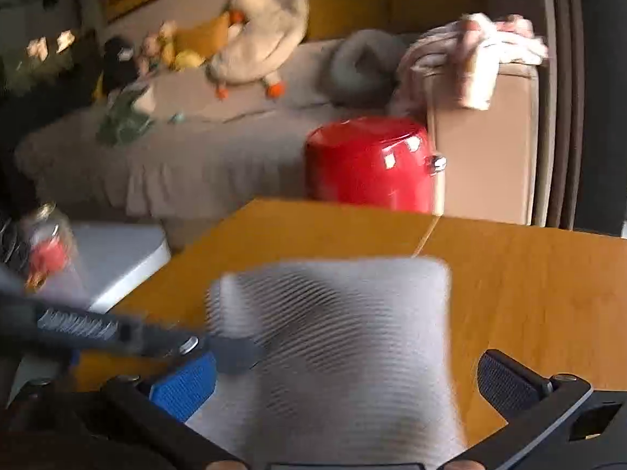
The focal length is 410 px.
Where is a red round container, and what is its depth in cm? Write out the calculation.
Position in the image: (363, 159)
Opposite edges: (305, 156), (434, 167)
Apparent span = √((434 − 305)² + (167 − 156)²) = 129 px
Real span ≈ 23.6 cm
Depth = focal length × real span ÷ apparent span = 410 × 23.6 ÷ 129 = 75.0 cm
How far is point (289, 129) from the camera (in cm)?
122.9
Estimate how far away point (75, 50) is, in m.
2.234
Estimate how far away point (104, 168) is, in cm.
148.6
